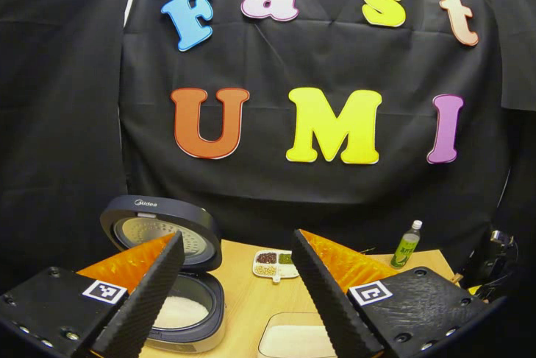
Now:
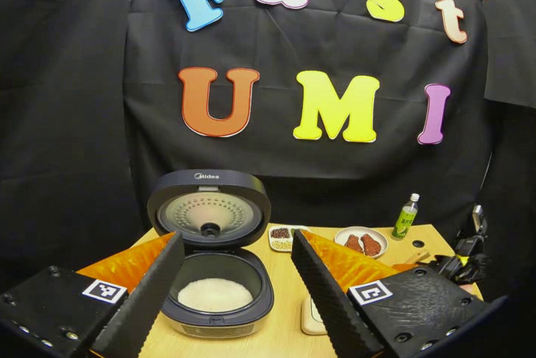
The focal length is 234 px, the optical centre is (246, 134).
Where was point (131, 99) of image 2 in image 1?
[128, 120]
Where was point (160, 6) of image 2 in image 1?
[154, 27]
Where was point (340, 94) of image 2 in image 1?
[336, 112]
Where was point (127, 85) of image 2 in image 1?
[123, 106]
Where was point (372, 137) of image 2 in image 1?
[374, 158]
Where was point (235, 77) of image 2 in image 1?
[225, 97]
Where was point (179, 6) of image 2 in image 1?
[171, 26]
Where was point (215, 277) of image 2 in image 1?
[181, 296]
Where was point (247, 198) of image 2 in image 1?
[190, 228]
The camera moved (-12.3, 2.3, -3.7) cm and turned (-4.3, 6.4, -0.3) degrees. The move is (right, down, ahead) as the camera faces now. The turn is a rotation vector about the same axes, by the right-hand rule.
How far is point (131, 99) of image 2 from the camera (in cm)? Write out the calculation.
Same point in image 1: (128, 120)
Lens distortion: too large to triangulate
Estimated depth ≈ 87.4 cm
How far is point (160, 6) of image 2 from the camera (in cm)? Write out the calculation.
Same point in image 1: (154, 27)
Lens distortion: too large to triangulate
Estimated depth ≈ 81.2 cm
